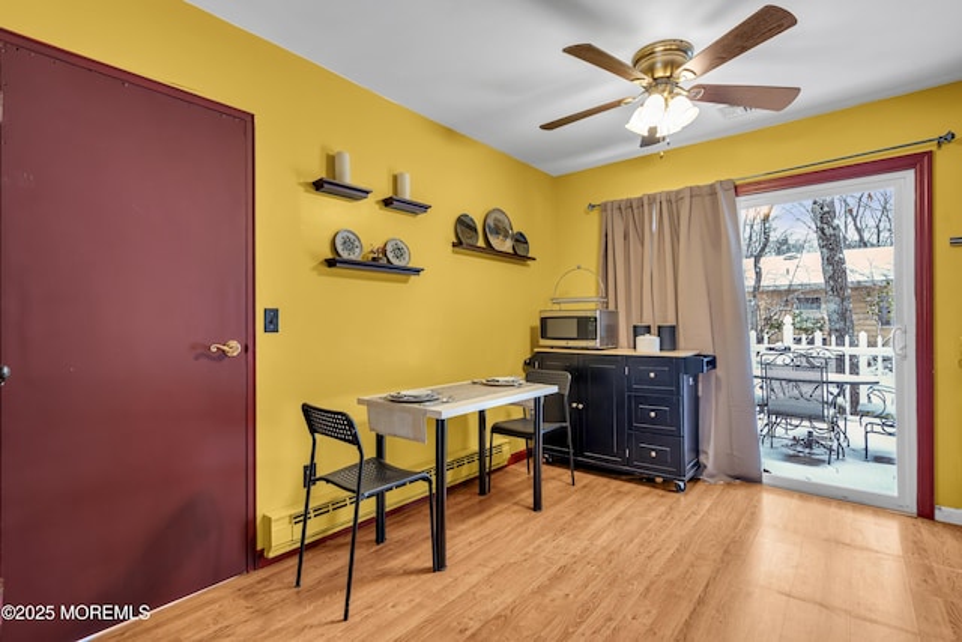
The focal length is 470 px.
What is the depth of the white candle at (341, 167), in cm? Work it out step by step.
Edge pixels: (342, 151), (342, 183)
Actual span ≈ 17.3 cm
Span in the image = 183 − 151 = 32 px
Depth = focal length × actual span / span in the image = 470 × 17.3 / 32 = 254.1 cm
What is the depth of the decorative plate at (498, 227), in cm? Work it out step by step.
Edge pixels: (498, 207), (498, 251)
Actual span ≈ 34.8 cm
Span in the image = 251 − 207 = 44 px
Depth = focal length × actual span / span in the image = 470 × 34.8 / 44 = 371.7 cm
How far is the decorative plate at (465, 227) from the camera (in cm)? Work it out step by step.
Edge pixels: (466, 213), (467, 245)
Actual span ≈ 23.9 cm
Span in the image = √((467 − 466)² + (245 − 213)²) = 32 px
Depth = focal length × actual span / span in the image = 470 × 23.9 / 32 = 351.0 cm
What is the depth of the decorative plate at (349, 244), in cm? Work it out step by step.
Edge pixels: (332, 244), (363, 244)
Actual span ≈ 17.3 cm
Span in the image = 363 − 332 = 31 px
Depth = focal length × actual span / span in the image = 470 × 17.3 / 31 = 262.3 cm
